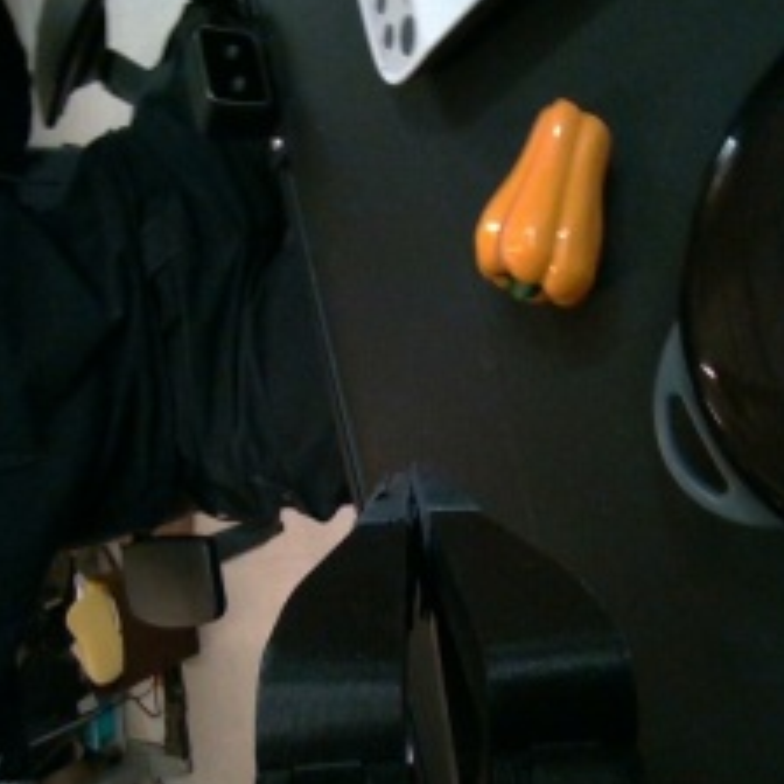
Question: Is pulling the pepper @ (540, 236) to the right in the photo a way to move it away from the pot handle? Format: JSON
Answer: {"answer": "no"}

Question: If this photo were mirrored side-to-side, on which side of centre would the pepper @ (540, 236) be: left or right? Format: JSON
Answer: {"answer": "left"}

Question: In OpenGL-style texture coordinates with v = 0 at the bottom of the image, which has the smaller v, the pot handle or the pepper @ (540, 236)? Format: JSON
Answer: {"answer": "the pot handle"}

